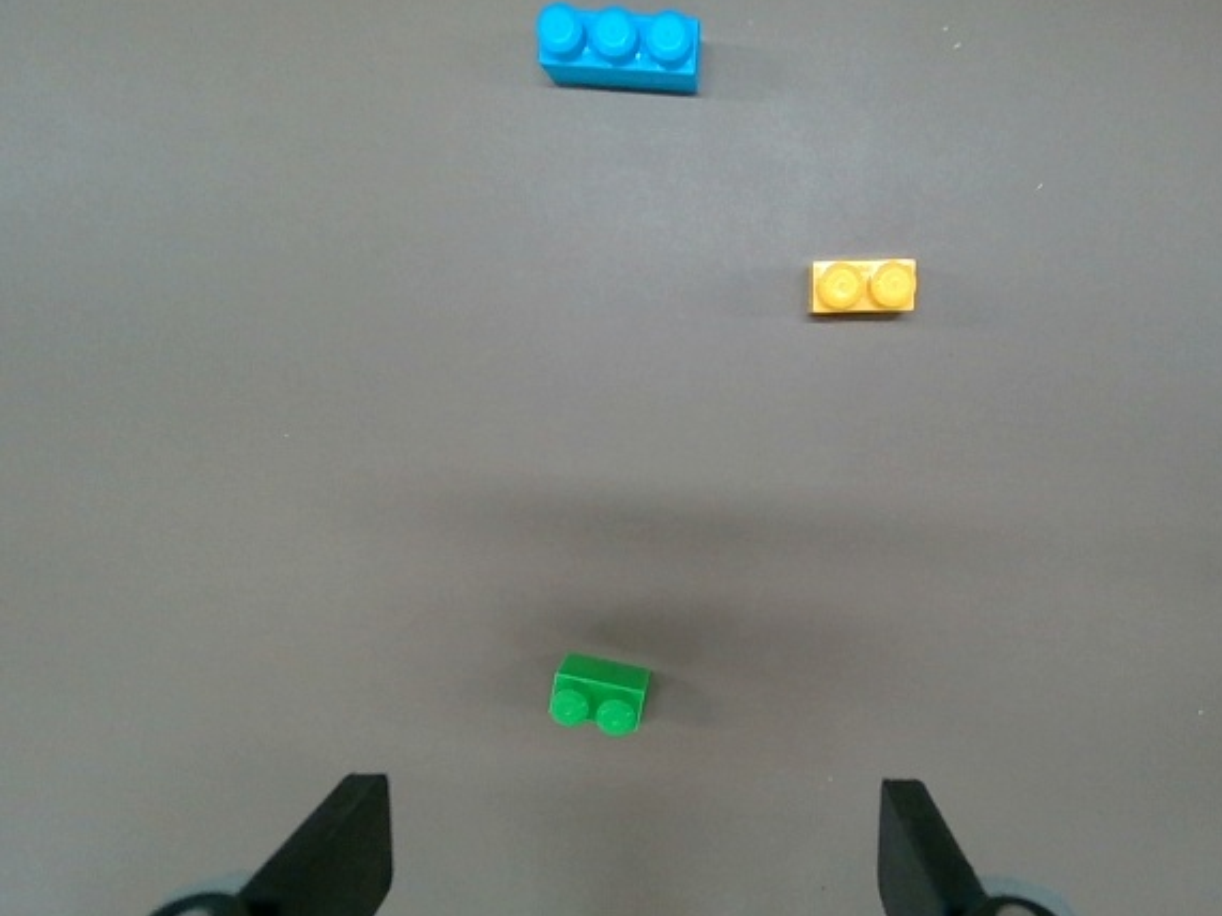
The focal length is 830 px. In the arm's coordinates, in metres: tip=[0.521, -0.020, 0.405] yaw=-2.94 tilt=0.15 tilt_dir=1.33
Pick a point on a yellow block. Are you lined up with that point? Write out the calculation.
Yellow block: pixel (848, 285)
Going straight down, the gripper lands at: (714, 442)
Error right in the image ≈ 0.082 m
Error up in the image ≈ 0.103 m
Image right, in the arm's axes = (cos(yaw), sin(yaw)) = (cos(-2.94), sin(-2.94)) = (-0.980, -0.200)
Image up, in the arm's axes = (-sin(yaw), cos(yaw)) = (0.200, -0.980)
Move = error right × image right + error up × image up = 0.082 × (-0.980, -0.200) + 0.103 × (0.200, -0.980) = (-0.060, -0.117) m
New position = tip + move = (0.521, -0.020) + (-0.060, -0.117) = (0.461, -0.137) m
Length of the move = √((-0.060)² + (-0.117)²) = 0.131 m
Lined up (within 0.02 m)? 0.131 ≥ 0.02, so no
